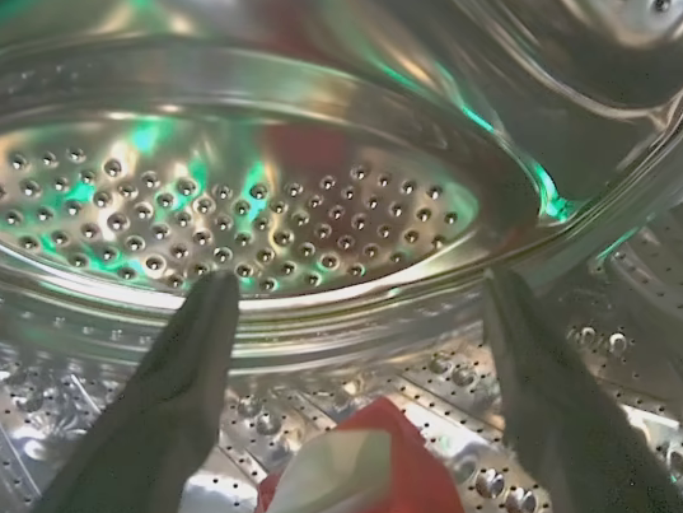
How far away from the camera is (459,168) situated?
284mm

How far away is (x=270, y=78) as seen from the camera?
26.1cm

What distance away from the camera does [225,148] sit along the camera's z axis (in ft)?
0.90

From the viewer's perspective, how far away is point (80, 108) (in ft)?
0.86

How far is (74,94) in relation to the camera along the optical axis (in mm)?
258

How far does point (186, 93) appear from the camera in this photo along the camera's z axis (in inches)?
10.29

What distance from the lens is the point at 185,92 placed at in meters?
0.26

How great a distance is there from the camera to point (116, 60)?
0.826 ft
